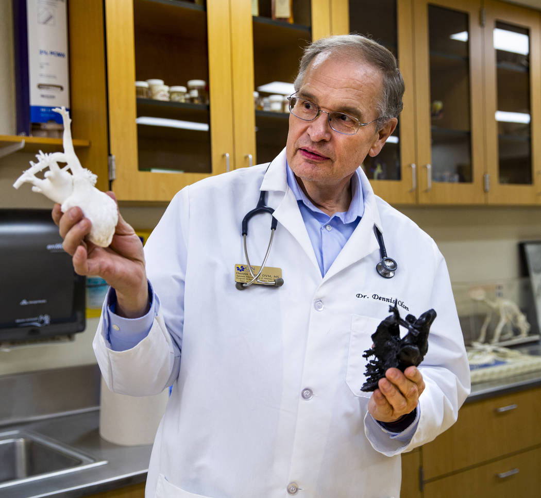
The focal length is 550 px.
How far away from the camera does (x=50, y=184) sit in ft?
2.47

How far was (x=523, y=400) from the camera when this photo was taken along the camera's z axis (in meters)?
2.28

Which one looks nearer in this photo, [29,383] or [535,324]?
[29,383]

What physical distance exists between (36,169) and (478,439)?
1989 millimetres

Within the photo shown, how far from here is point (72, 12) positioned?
66.8 inches

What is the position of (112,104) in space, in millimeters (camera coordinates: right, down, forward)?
(-468, -426, 1629)

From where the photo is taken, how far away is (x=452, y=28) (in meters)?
2.46

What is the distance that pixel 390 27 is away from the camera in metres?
2.26

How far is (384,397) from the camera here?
3.13 feet

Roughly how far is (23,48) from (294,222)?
1.05 m

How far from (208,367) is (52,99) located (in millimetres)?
1019

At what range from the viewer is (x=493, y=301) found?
274 centimetres

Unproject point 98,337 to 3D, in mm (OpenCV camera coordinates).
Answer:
(-297, 153, 951)

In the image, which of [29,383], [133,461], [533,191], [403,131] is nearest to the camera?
[133,461]

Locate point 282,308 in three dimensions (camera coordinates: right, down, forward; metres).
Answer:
(0.02, 0.12, 1.10)

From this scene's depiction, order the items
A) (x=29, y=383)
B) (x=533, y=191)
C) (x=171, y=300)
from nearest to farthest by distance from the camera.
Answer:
(x=171, y=300) < (x=29, y=383) < (x=533, y=191)

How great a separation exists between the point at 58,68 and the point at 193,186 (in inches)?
30.1

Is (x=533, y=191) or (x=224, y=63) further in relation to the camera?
(x=533, y=191)

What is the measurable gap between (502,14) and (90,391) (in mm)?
2476

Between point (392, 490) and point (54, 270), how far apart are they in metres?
1.20

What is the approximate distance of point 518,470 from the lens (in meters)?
2.28

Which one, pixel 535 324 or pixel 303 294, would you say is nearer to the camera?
pixel 303 294

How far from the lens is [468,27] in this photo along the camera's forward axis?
8.25ft
